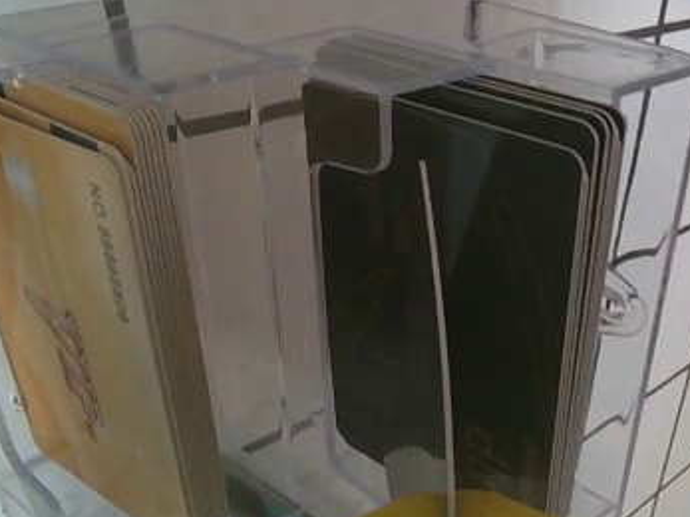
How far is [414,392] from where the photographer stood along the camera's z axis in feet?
0.445

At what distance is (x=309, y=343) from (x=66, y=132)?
0.055 meters

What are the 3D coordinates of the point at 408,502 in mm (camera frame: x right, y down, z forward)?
(7, 27, 86)

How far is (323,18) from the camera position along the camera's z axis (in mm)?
154

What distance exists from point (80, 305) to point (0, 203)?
2.2cm

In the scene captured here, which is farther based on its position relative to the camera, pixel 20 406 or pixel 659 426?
pixel 659 426

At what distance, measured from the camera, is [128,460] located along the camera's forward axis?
6.06 inches

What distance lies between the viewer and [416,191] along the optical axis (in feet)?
0.386

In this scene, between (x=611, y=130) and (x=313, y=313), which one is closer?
(x=611, y=130)

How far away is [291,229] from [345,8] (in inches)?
2.12

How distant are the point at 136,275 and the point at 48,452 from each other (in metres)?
0.077

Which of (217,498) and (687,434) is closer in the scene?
(217,498)

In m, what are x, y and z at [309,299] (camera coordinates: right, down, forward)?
(-0.006, 0.007, 0.141)

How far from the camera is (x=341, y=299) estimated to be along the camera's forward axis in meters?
0.137

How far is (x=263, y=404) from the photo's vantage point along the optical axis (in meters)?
0.156

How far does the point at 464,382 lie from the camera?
13.3 centimetres

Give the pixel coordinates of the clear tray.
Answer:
[273, 58]

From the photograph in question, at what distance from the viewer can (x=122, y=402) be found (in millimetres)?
144
